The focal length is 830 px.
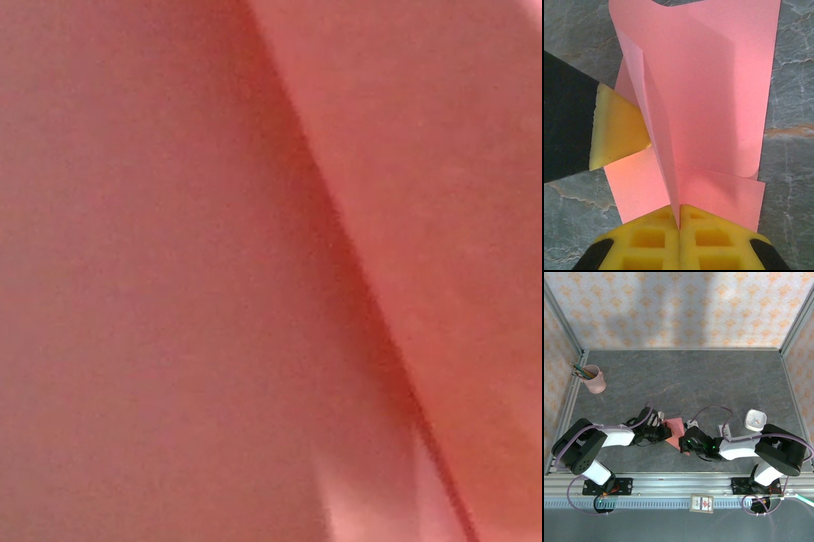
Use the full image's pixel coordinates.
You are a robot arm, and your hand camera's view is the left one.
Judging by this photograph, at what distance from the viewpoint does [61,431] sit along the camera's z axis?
0.068m

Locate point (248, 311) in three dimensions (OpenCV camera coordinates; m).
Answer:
(-0.002, 0.004, 0.077)

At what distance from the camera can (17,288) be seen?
65 mm

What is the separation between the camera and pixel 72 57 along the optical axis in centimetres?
6.4

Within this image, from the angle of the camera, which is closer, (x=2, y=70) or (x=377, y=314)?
(x=2, y=70)

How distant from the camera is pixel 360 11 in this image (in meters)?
0.076

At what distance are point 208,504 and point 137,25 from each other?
0.042m

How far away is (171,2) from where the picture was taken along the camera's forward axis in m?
0.068

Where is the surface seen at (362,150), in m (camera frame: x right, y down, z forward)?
(0.009, -0.012, 0.081)

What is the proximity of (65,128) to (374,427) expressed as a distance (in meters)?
0.044

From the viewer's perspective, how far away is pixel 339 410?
84mm

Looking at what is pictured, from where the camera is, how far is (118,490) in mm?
72

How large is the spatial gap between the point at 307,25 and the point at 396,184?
0.018 metres

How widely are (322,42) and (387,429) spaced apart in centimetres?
4.1

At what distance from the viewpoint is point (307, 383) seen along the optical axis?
8.2cm

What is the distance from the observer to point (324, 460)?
8.4cm

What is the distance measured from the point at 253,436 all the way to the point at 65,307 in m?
0.022

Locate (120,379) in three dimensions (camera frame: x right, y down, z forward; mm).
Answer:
(-12, 9, 71)

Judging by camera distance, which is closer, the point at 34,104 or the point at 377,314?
the point at 34,104

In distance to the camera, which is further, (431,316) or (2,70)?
(431,316)
